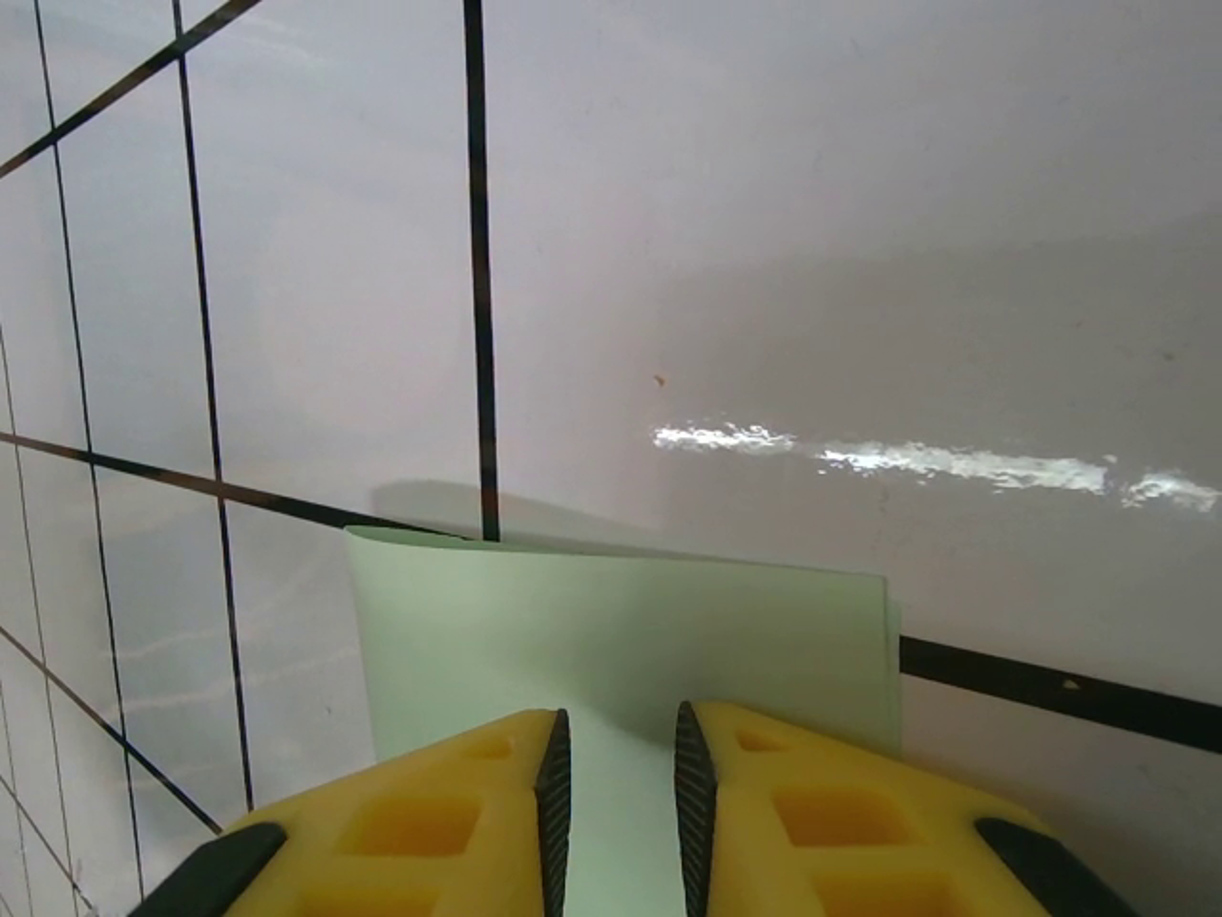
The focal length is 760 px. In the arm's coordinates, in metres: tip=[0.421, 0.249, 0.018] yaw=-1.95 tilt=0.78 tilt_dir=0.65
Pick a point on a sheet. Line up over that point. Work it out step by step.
Sheet: pixel (611, 640)
Where the gripper would land: (660, 726)
Gap right in the picture ≈ -0.009 m
Gap up in the picture ≈ 0.011 m
Picture right, in the arm's axes = (cos(yaw), sin(yaw)) = (cos(-1.95), sin(-1.95)) = (-0.370, -0.929)
Picture up, in the arm's axes = (-sin(yaw), cos(yaw)) = (0.929, -0.370)
Move = gap right * picture right + gap up * picture up = -0.009 * (-0.370, -0.929) + 0.011 * (0.929, -0.370) = (0.014, 0.004) m
New position = tip + move = (0.421, 0.249) + (0.014, 0.004) = (0.435, 0.253) m
Distance to move = sqrt(0.014^2 + 0.004^2) = 0.015 m
Lined up to begin with (within 0.02 m)? 0.015 < 0.02, so yes
